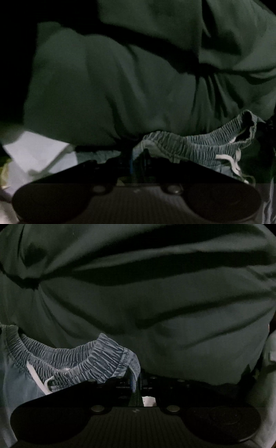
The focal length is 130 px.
Prompt: What distance separates the spot at pixel (98,105) from the camera? Round it.
Response: That's 16 cm.

Prompt: What distance separates the spot at pixel (135,119) from the camera? Round it.
Response: That's 19 cm.

Prompt: What distance separates the spot at pixel (99,101) from the camera? Round it.
Response: That's 16 cm.

Prompt: What distance separates the spot at pixel (122,87) from the camera? Round it.
Response: That's 16 cm.

